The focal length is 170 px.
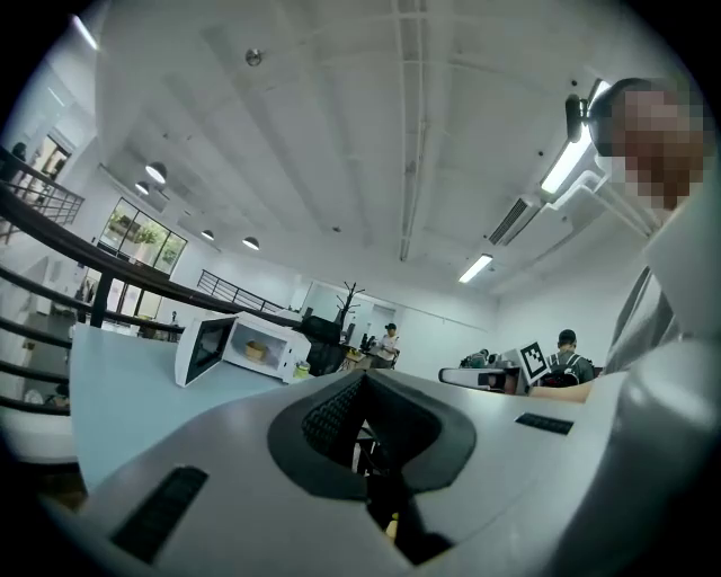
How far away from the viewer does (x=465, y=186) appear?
2089mm

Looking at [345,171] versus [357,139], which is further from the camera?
[345,171]

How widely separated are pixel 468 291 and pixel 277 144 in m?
5.656

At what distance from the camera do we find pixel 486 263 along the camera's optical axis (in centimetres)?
258.0

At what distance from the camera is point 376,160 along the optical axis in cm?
233.8

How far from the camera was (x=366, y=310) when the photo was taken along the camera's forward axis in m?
5.090

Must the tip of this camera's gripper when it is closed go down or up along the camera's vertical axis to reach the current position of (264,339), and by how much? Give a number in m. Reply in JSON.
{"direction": "down", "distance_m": 0.257}

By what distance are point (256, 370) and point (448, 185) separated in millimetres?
3106

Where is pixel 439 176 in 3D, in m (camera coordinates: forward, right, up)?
(2.143, 1.153, 1.641)

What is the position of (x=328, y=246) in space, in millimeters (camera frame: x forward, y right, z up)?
(5339, -1091, 1301)

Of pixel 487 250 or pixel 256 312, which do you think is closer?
pixel 256 312

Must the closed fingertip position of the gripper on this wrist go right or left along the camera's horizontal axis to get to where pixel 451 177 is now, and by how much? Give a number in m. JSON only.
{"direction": "right", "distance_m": 1.288}

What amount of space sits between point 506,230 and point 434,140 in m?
1.411

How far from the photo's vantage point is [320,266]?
519.2 cm

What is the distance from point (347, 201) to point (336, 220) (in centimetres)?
98.6

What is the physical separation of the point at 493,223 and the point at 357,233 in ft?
11.092

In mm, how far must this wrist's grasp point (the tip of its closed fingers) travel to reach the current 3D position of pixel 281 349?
931

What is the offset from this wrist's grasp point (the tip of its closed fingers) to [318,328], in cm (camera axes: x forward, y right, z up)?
(129.4, -38.4, -30.6)

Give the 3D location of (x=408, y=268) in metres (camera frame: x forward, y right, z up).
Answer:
(4.774, 1.324, 0.511)

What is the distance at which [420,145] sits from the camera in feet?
5.460

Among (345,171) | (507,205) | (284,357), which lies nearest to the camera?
(284,357)

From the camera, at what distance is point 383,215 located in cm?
360.8

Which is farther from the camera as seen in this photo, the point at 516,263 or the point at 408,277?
the point at 408,277

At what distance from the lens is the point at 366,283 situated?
15.975 ft

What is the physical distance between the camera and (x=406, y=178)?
2.412 meters

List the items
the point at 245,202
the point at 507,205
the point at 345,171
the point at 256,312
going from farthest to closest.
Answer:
the point at 245,202, the point at 345,171, the point at 507,205, the point at 256,312

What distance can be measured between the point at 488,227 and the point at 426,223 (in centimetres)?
119.7
